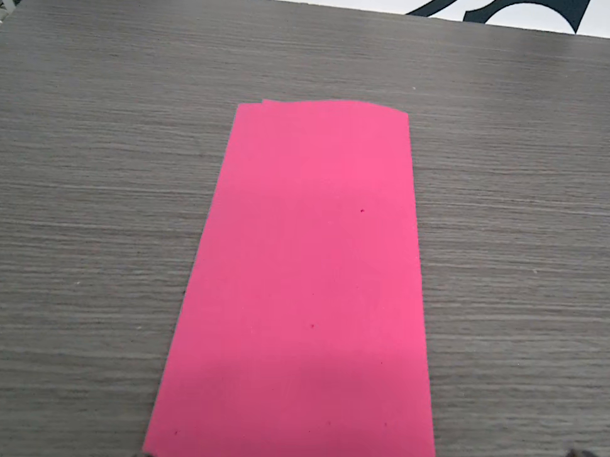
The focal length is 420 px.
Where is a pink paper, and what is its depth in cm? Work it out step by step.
Pixel: (288, 438)
Opposite edges: (166, 366), (427, 366)
Size in the image = 427 − 166 = 261 px
Physical size ≈ 10.4 cm
Distance = focal length × physical size / size in the image = 420 × 10.4 / 261 = 16.7 cm
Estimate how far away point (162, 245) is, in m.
0.199
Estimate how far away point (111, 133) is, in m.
0.244
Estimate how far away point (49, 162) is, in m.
0.224
